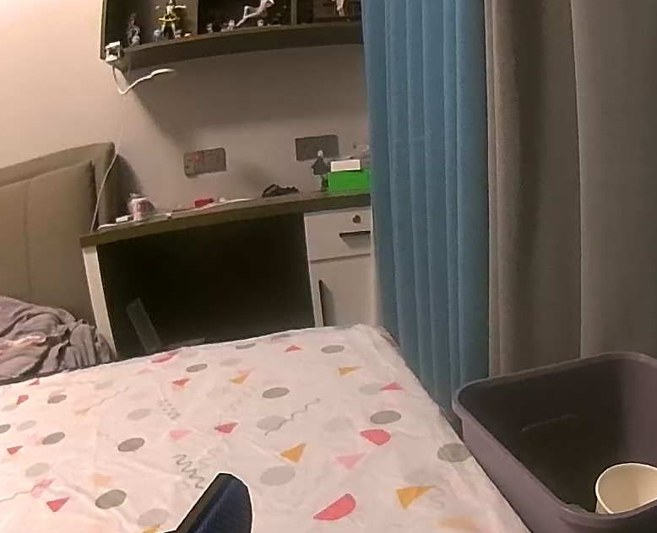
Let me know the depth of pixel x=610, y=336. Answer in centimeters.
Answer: 50.4 cm
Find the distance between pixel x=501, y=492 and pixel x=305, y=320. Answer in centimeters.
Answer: 137.4 cm
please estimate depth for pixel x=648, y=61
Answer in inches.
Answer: 16.6 in
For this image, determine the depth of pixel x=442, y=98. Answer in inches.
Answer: 33.0 in
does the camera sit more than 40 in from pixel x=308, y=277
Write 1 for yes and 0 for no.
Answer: 1
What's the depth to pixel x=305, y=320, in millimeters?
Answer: 1728 mm
